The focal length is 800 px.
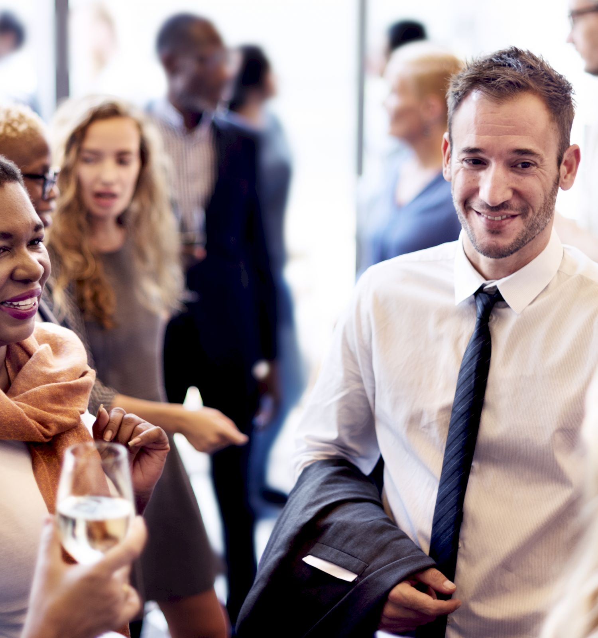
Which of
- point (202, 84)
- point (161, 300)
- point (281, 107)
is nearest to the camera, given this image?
point (161, 300)

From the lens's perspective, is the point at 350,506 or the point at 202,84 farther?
the point at 202,84

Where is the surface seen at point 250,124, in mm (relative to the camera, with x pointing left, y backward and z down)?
(210, -3479, -844)

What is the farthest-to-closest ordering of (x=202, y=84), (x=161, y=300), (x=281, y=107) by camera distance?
(x=281, y=107), (x=202, y=84), (x=161, y=300)

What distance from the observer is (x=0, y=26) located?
9.20ft

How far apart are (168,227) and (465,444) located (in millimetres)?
1275

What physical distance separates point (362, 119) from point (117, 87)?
1.26 meters

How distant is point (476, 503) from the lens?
1355mm

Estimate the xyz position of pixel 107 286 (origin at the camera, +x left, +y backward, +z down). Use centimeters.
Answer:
(47, -196, -8)

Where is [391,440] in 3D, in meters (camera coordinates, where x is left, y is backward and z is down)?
(-0.17, -1.49, 0.23)

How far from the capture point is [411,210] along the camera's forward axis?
7.45 feet

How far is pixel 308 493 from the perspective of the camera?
1.45 metres

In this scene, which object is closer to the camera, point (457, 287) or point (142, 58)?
point (457, 287)

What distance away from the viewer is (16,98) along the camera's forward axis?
2.70 m

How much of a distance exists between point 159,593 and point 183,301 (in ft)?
4.22

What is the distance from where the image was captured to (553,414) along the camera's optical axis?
1.32 m

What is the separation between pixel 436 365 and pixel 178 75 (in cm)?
172

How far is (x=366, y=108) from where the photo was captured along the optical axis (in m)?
3.79

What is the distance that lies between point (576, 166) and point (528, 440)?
1.60 ft

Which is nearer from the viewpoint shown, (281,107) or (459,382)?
(459,382)

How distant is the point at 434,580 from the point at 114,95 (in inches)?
61.4

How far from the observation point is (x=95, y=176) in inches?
80.9

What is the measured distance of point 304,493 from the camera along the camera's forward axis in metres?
1.46
